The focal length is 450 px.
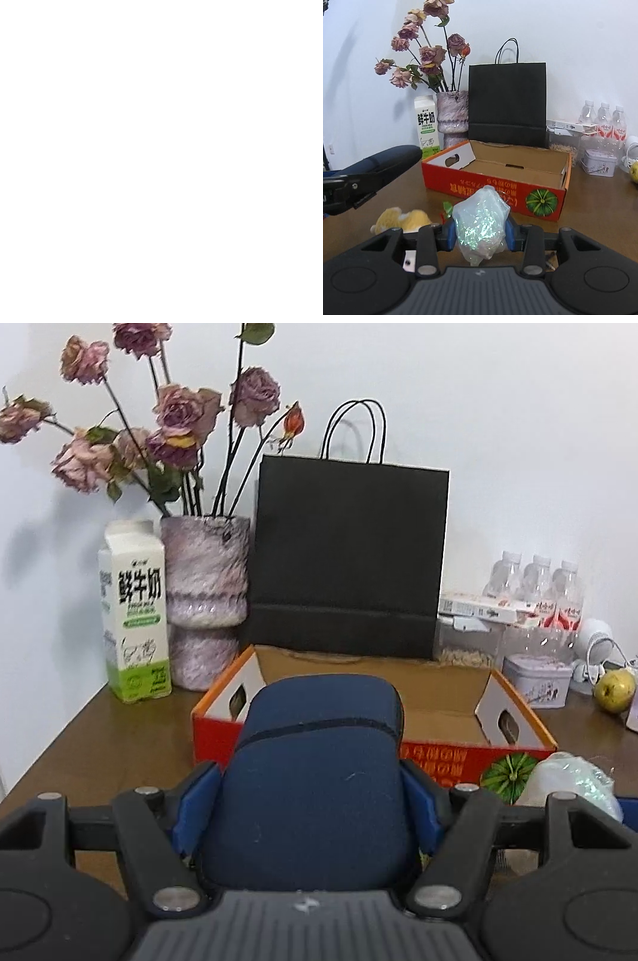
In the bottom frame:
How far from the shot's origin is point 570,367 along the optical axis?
61.6 cm

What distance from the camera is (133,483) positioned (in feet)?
1.668

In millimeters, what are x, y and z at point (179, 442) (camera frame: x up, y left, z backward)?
(220, 152, -440)

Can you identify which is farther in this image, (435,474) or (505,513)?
(505,513)

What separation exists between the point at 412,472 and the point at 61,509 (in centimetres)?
56.2

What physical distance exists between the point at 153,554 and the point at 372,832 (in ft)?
1.672

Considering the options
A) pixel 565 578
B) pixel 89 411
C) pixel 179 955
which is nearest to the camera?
pixel 179 955

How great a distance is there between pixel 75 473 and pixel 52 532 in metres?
0.301

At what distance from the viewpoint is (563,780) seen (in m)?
0.190

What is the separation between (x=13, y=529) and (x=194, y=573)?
1.322 ft

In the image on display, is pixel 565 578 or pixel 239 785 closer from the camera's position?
pixel 239 785

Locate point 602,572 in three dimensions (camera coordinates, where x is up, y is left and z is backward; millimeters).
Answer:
(139, -544, -726)

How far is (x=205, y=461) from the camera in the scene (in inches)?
25.43

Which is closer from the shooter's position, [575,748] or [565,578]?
[575,748]

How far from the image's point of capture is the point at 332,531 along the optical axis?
22.68 inches

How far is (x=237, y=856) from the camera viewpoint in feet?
0.337

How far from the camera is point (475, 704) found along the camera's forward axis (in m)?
0.582

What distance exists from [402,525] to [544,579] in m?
0.323

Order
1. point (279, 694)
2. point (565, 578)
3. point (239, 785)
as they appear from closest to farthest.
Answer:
point (239, 785) → point (279, 694) → point (565, 578)

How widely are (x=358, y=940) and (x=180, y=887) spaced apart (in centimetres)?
2.9

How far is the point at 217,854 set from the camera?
105mm

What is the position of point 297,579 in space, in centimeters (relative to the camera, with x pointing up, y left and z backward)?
(8.3, 2.8, -59.0)

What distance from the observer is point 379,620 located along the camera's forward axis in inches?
23.80
